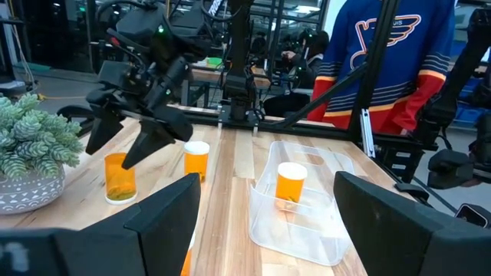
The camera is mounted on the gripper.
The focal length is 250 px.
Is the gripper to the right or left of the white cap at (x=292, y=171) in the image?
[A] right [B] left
[B] left

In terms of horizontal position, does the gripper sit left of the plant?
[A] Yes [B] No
[B] No

